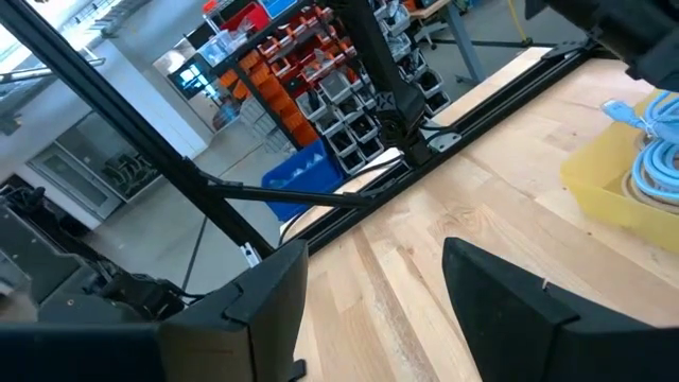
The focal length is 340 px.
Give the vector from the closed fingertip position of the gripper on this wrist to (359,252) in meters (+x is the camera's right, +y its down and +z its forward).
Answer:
(0.022, 0.086, 0.506)

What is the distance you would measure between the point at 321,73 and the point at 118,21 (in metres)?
4.31

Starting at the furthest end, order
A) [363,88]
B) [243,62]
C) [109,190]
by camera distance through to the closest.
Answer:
[109,190] > [243,62] > [363,88]

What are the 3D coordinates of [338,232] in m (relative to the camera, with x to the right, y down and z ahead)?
(-0.004, 0.078, 0.683)

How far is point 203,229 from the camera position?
11.445 feet

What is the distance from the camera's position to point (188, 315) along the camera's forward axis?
0.06m

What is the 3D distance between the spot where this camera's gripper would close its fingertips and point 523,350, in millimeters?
51

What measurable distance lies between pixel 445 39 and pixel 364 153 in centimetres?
210.7

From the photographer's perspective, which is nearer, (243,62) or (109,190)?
(243,62)

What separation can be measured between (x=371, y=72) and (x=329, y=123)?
5.798ft

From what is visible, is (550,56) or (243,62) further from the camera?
(243,62)

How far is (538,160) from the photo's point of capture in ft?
1.72

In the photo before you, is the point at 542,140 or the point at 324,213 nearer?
the point at 542,140

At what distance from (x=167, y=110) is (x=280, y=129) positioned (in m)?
3.58

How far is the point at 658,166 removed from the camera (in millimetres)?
327

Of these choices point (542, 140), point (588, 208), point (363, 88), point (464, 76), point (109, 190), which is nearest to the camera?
point (588, 208)

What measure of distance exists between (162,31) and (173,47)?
23.9cm

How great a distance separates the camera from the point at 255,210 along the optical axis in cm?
326.6

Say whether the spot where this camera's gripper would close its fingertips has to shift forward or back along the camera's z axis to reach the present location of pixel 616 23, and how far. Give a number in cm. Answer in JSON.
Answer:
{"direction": "forward", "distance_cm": 20.1}

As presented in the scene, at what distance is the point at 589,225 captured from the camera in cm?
40.1

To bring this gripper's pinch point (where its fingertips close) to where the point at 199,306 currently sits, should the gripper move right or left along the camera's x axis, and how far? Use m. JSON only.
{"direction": "left", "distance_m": 0.037}

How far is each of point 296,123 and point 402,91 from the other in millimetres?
2090

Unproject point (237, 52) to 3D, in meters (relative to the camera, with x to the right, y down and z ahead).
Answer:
(-0.712, -0.964, 2.338)

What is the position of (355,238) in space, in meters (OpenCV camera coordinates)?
(0.028, 0.085, 0.649)

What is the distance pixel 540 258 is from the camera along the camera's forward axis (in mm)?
406

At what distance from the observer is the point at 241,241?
643 mm

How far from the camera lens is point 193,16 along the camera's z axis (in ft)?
16.07
